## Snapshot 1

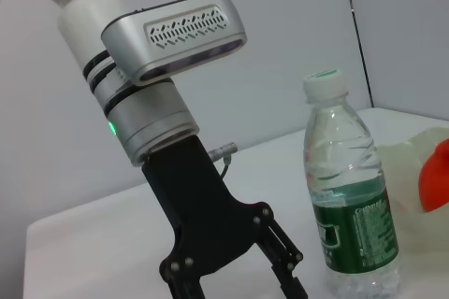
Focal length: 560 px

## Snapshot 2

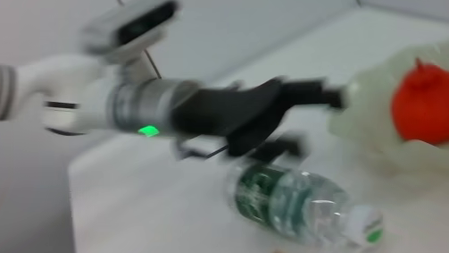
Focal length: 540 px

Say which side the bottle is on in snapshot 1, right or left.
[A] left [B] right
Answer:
[B]
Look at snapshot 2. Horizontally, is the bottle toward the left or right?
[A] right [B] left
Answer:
[A]
